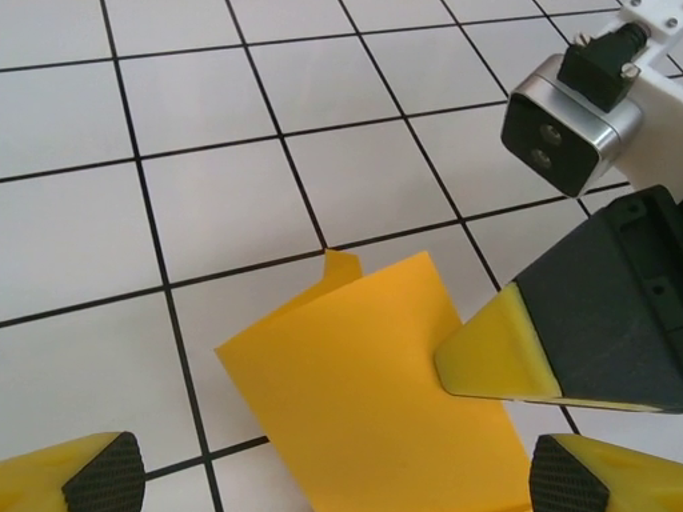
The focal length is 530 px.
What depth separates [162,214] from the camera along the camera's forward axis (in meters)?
0.330

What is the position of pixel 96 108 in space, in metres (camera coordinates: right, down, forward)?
(-0.172, -0.103, 0.365)

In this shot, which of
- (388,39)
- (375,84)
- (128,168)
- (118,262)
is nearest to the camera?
(118,262)

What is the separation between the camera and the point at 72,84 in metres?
0.373

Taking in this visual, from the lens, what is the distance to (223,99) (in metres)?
0.389

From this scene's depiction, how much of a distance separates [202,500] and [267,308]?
0.354 feet

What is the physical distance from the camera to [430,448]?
170 mm

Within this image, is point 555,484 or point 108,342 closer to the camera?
point 555,484

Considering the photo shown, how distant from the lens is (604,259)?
154 mm

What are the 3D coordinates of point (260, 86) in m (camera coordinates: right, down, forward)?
(-0.062, -0.130, 0.404)

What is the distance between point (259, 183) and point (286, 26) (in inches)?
6.71

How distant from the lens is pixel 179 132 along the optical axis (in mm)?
366

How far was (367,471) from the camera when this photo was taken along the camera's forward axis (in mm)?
168

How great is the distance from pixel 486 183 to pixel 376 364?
0.254 m

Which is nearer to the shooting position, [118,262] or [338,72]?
[118,262]

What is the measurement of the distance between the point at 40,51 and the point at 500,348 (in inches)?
15.57

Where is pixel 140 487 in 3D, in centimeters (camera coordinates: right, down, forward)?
(-3.6, 4.2, 9.3)

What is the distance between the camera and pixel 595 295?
0.152 metres

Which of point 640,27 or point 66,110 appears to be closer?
point 640,27

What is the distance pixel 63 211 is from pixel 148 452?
0.159m

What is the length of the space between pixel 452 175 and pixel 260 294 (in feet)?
0.559

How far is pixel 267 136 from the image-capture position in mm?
378

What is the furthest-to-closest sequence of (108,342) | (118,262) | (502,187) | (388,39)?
(388,39), (502,187), (118,262), (108,342)
